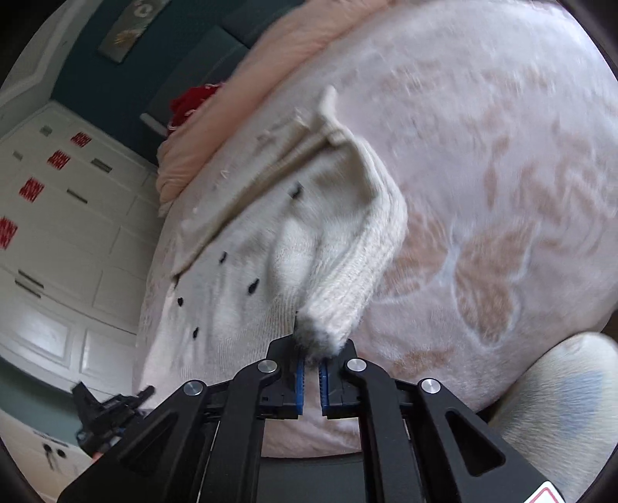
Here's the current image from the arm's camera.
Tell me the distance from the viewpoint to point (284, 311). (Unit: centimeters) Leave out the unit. 22.7
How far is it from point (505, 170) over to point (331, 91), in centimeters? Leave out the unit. 41.3
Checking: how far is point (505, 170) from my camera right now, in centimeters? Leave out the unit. 14.0
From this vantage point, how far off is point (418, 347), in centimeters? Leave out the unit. 14.3
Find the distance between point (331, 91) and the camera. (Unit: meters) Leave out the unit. 0.420
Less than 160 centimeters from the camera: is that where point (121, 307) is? Yes
